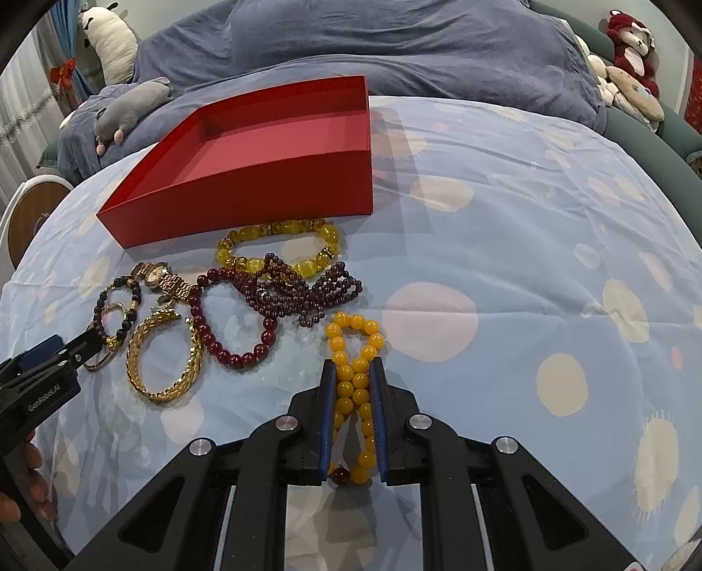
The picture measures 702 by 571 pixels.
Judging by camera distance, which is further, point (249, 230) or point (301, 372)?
point (249, 230)

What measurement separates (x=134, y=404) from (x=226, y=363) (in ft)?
0.236

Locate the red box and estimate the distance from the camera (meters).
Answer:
(279, 144), 0.277 meters

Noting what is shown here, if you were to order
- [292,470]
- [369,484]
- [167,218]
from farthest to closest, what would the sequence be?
1. [167,218]
2. [369,484]
3. [292,470]

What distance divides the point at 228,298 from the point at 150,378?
0.236ft

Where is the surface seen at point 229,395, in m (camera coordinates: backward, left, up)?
(-0.123, 0.061, -0.054)

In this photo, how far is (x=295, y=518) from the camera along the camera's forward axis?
0.087 meters

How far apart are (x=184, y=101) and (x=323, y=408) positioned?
1.227 m

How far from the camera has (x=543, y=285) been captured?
14.0 centimetres

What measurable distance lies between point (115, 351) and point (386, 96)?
448 mm

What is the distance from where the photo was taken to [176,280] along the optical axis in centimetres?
16.4

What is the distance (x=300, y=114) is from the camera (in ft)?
1.069

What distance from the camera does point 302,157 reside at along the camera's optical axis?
5.94 inches

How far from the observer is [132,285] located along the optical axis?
17.3 centimetres

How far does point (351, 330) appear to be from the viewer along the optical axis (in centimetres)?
13.9

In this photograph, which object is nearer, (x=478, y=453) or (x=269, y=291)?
(x=478, y=453)

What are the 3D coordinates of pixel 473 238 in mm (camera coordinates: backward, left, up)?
(-167, -78, 31)

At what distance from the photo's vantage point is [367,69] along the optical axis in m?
0.668

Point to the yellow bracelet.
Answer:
(357, 354)
